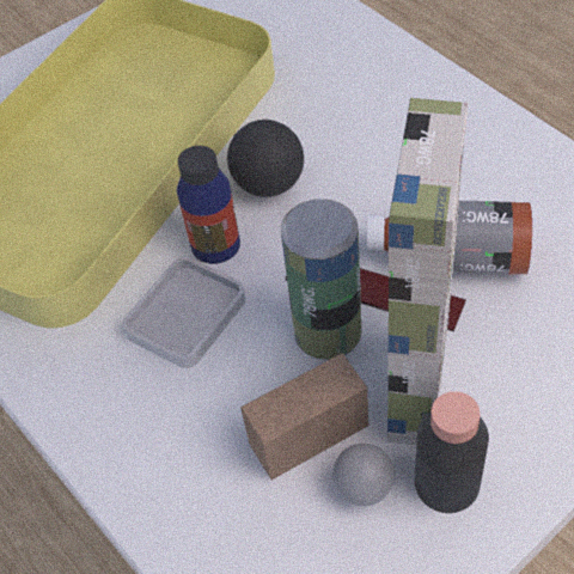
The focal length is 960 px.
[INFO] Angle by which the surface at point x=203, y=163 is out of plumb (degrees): 89 deg
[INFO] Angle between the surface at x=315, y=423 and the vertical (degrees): 1 deg
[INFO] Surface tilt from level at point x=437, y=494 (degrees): 90 deg
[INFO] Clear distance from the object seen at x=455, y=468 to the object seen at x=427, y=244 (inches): 0.2 inches
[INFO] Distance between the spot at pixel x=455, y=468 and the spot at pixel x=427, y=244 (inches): 6.7 inches
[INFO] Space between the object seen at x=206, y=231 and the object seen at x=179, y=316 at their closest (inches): 0.3 inches
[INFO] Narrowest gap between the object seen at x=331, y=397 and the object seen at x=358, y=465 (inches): 0.7 inches
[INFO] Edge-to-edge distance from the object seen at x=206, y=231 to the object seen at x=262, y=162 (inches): 1.0 inches
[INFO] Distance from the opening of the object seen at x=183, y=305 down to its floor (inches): 0.4 inches
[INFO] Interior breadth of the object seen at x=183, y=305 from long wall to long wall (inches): 2.4 inches
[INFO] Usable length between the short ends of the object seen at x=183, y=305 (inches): 3.0 inches
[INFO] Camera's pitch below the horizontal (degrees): 53 deg
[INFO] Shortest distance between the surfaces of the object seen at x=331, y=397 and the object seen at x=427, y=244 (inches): 0.6 inches
